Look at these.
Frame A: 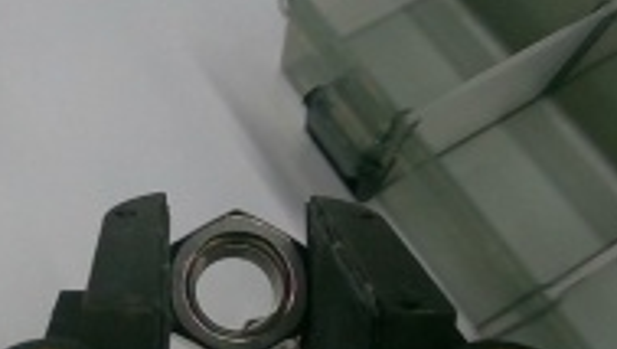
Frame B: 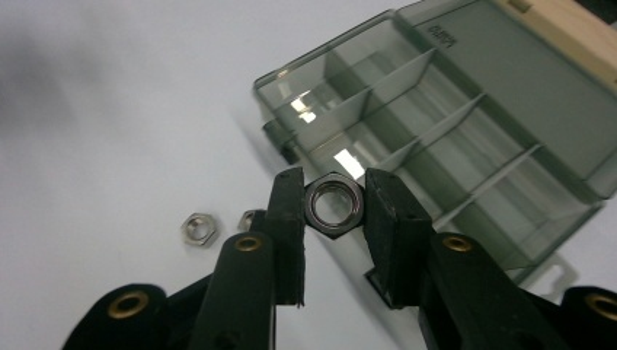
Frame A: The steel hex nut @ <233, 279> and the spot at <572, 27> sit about 10 centimetres from each other.
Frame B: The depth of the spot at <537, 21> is 29 centimetres.
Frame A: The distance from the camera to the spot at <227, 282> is 19 centimetres.
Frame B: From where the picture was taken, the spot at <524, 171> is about 23 centimetres away.
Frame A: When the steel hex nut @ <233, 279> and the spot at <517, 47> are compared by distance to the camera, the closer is the steel hex nut @ <233, 279>.
